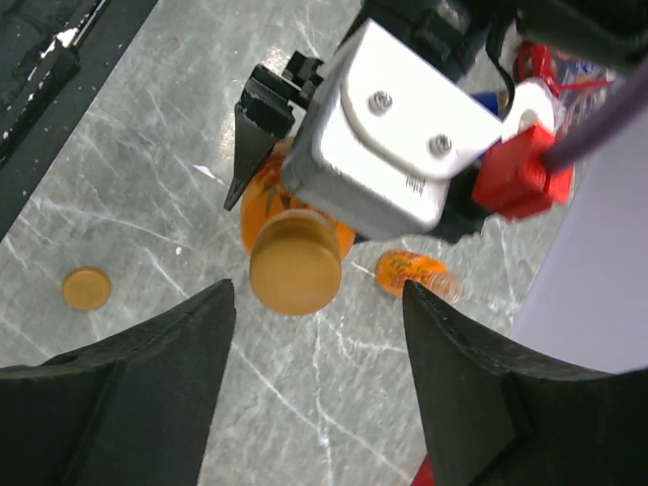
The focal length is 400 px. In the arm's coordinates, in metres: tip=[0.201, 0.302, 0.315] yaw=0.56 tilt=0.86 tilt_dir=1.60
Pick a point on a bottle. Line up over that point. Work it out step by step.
Bottle: at (298, 247)
Where the gripper would land: (295, 278)
Error right in the image ≈ 0.000 m
Error up in the image ≈ 0.014 m
Image right, in the arm's axes = (cos(yaw), sin(yaw)) = (cos(0.56), sin(0.56)) = (0.847, 0.531)
Image up, in the arm's axes = (-sin(yaw), cos(yaw)) = (-0.531, 0.847)
Move = error right × image right + error up × image up = 0.000 × (0.847, 0.531) + 0.014 × (-0.531, 0.847) = (-0.007, 0.012) m
Goal = tip + move = (0.201, 0.302) + (-0.007, 0.012) = (0.194, 0.314) m
Length of the move = √((-0.007)² + 0.012²) = 0.014 m
Lined up before the move (within 0.02 m)? 0.014 < 0.02, so yes
